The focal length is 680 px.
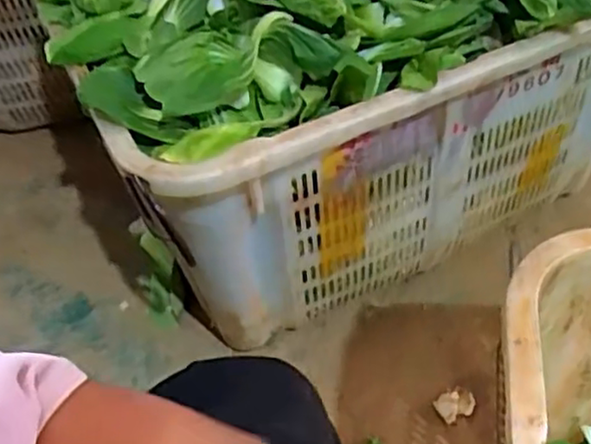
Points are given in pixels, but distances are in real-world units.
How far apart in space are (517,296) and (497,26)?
1.219 feet

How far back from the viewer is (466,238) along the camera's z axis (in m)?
0.917

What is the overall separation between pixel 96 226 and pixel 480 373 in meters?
0.599

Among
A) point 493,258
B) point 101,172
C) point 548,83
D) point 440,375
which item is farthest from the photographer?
point 101,172

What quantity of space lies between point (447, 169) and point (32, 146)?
0.725 m

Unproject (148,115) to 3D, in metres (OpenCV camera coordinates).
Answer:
(-0.138, -0.102, 0.687)

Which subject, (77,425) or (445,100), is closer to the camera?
(77,425)

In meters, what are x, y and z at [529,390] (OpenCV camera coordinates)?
(0.157, 0.113, 0.431)

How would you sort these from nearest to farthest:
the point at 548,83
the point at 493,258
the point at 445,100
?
1. the point at 445,100
2. the point at 548,83
3. the point at 493,258

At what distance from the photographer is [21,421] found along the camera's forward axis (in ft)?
0.935

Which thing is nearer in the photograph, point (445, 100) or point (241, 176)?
point (241, 176)

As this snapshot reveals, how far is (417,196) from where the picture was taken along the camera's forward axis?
777mm

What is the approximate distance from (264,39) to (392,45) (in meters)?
0.127

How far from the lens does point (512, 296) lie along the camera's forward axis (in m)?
0.492

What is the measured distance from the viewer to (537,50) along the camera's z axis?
0.678 m

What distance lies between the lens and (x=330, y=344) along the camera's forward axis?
0.903m

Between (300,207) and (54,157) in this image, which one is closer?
(300,207)

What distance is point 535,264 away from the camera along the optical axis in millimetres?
501

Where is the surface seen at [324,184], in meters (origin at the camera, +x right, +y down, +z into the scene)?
(0.034, -0.037, 0.698)

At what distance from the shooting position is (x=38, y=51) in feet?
3.580

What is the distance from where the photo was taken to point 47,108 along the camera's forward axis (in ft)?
3.833

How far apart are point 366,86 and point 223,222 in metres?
0.190

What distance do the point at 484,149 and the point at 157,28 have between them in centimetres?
38.3
